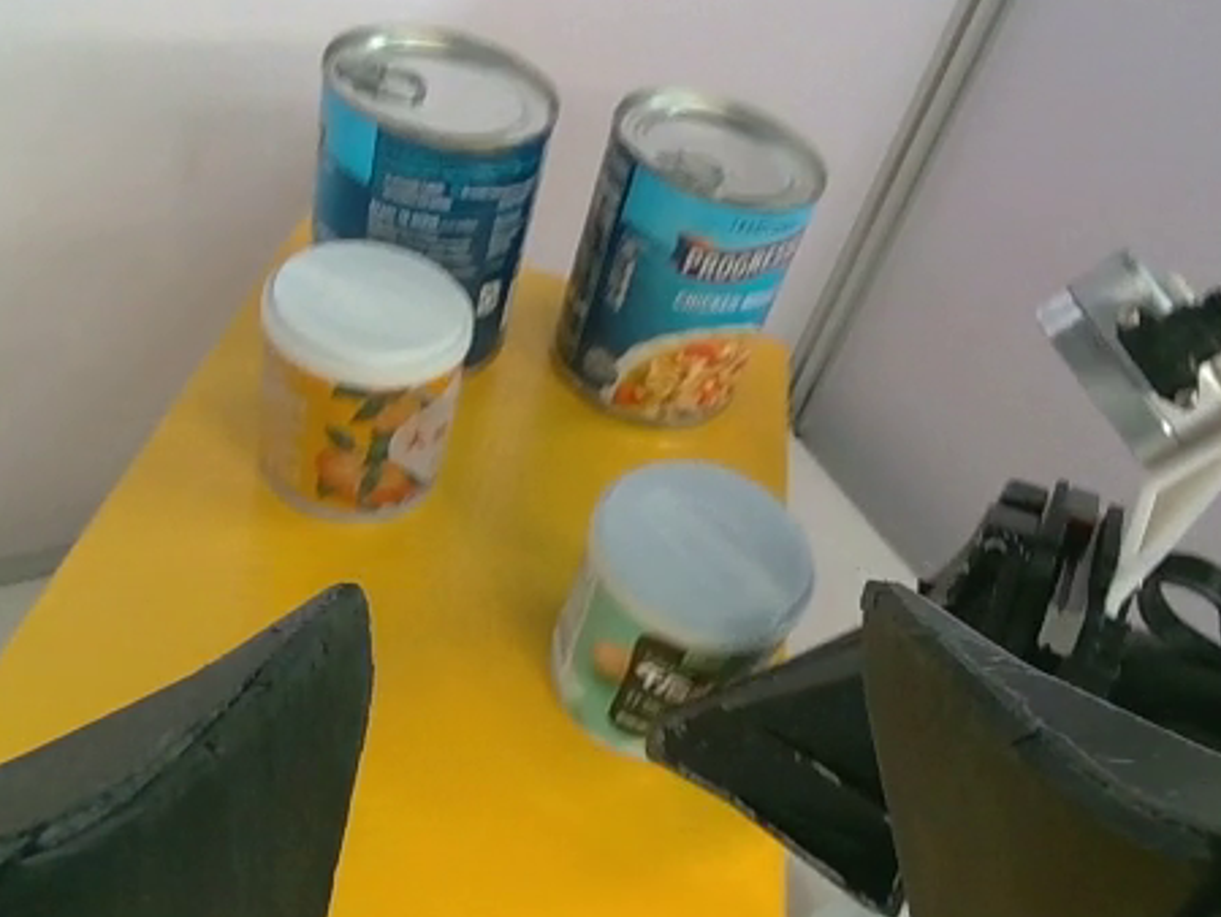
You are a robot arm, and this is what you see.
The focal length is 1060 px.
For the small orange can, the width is 0.06 meters.
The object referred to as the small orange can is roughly 0.09 meters long.
